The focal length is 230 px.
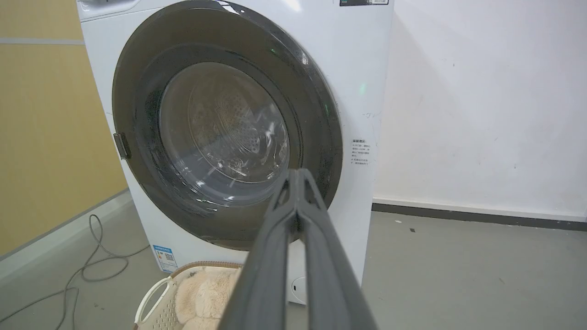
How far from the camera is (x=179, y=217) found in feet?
1.727

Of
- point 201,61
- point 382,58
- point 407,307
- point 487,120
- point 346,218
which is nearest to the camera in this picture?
point 382,58

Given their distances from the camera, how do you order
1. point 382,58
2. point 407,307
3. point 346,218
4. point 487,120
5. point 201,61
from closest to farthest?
point 382,58, point 201,61, point 346,218, point 407,307, point 487,120

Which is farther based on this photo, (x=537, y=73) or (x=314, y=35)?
(x=537, y=73)

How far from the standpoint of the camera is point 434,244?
0.812 metres

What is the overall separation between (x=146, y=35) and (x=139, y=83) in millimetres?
97

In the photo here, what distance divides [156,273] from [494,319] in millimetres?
1015

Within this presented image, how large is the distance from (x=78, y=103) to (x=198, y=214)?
838 millimetres

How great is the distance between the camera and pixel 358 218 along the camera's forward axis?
44.7 centimetres

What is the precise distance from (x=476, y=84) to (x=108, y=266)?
4.633 ft

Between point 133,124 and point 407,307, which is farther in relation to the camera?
point 407,307

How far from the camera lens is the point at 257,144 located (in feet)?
1.650

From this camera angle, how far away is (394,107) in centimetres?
80.4

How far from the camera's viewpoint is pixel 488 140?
769 mm

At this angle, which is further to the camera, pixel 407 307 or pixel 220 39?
pixel 407 307

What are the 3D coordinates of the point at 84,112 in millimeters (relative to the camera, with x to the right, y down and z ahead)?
(-876, -219, 905)

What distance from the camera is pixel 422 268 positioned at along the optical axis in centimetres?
72.4

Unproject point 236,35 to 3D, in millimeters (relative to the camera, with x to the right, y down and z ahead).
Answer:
(-85, -195, 337)

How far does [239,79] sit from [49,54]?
885 mm

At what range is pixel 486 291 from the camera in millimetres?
631

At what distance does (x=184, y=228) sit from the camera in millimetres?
536

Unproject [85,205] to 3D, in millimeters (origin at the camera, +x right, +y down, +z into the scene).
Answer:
(-922, 182, 961)

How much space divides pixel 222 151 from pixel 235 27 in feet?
0.907
